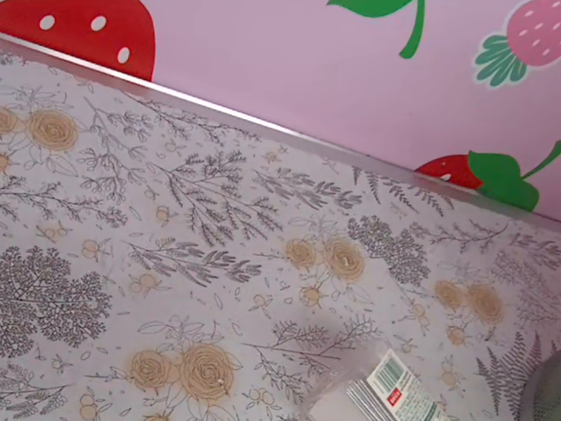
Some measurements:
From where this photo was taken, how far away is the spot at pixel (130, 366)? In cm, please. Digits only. 36.8
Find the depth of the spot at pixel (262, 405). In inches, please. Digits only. 15.4
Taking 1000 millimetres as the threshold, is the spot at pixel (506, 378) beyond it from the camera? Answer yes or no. no
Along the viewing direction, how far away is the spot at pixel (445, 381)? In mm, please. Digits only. 476
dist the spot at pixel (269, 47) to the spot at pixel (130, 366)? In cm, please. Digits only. 30.1
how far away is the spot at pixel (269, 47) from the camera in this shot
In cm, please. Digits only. 54.7
